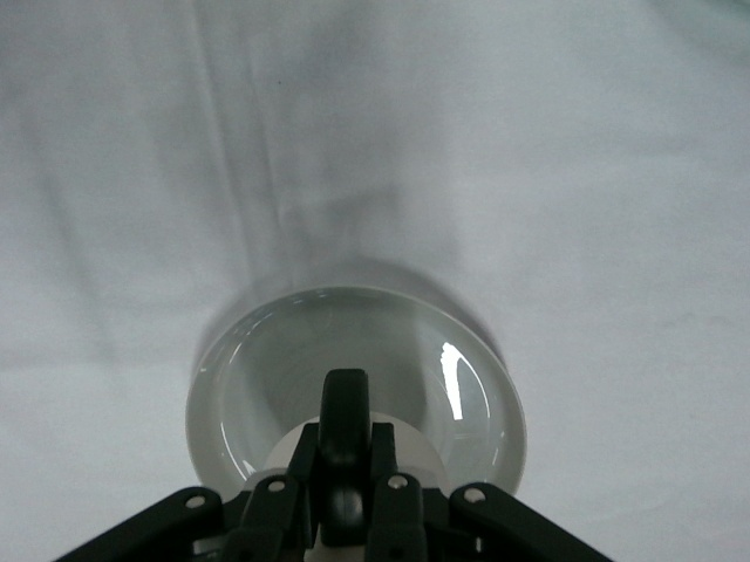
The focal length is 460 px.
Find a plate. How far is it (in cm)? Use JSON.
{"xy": [438, 381], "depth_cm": 24.0}
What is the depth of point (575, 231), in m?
0.216
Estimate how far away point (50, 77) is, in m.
0.216
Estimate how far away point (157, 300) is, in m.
0.245
